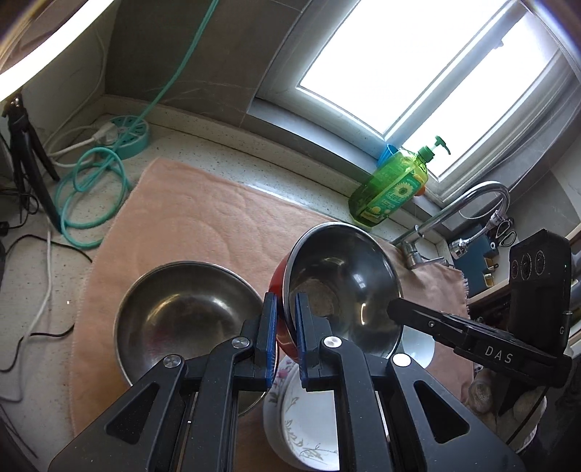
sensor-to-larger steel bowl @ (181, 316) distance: 18.6 cm.
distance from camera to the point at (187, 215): 28.3 cm.
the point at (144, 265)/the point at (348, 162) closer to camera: The point at (144, 265).
